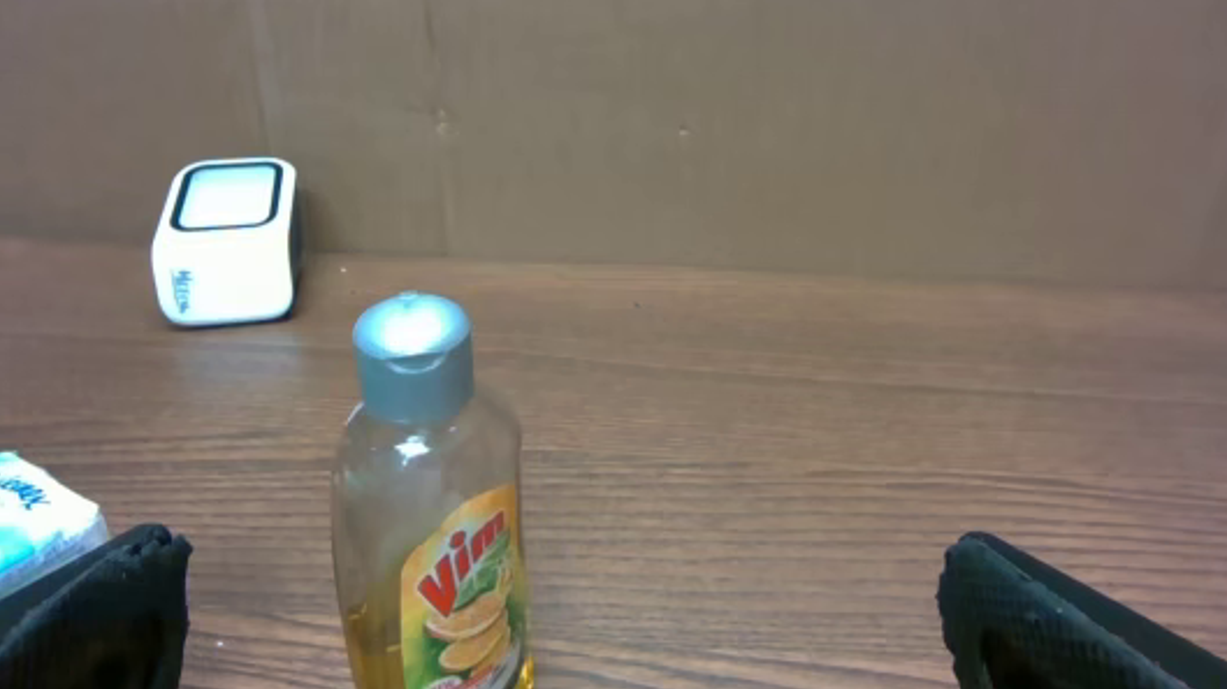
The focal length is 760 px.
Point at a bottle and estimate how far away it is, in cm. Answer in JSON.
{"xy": [427, 527], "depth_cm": 20.6}
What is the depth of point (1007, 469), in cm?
39.8
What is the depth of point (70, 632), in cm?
7.0
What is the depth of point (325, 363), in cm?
49.0
